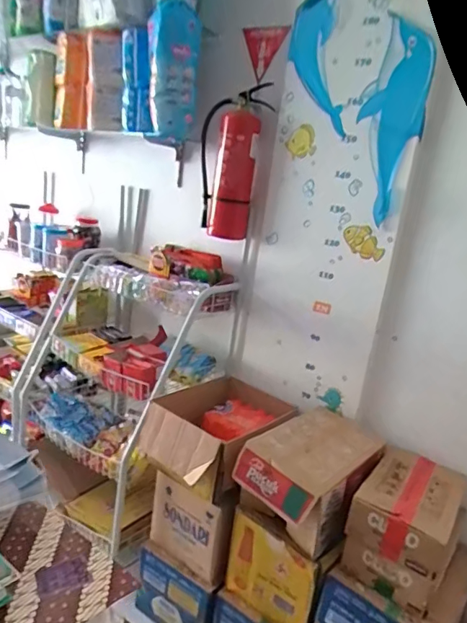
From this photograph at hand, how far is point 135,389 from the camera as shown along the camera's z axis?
1.509 metres

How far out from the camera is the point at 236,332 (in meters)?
1.759

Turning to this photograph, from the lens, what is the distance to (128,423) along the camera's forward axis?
172.3 cm

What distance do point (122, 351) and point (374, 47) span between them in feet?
4.223

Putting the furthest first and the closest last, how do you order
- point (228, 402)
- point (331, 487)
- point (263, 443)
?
point (228, 402)
point (263, 443)
point (331, 487)

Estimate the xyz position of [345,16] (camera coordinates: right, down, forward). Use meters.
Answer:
(0.355, -0.934, 1.521)

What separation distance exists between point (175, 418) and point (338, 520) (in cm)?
49.9

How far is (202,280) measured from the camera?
168.6 cm

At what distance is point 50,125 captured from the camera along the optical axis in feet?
7.500

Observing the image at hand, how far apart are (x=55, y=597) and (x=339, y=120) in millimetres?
1515

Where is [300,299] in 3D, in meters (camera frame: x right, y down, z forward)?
(0.219, -0.039, 1.579)

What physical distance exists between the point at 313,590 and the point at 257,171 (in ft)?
4.208

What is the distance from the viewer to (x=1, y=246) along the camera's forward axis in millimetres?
2298

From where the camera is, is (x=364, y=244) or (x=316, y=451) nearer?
(x=316, y=451)

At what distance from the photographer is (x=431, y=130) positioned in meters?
1.369

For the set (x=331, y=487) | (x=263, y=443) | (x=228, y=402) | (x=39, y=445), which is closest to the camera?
(x=331, y=487)

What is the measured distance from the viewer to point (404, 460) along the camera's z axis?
4.442ft

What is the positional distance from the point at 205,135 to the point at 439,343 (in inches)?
42.21

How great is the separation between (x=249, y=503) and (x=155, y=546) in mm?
406

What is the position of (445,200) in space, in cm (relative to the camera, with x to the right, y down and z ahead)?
(63.8, -33.5, 144.2)

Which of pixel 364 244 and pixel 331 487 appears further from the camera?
pixel 364 244

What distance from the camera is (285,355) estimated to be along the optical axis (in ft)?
5.327

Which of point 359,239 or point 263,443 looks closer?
point 263,443
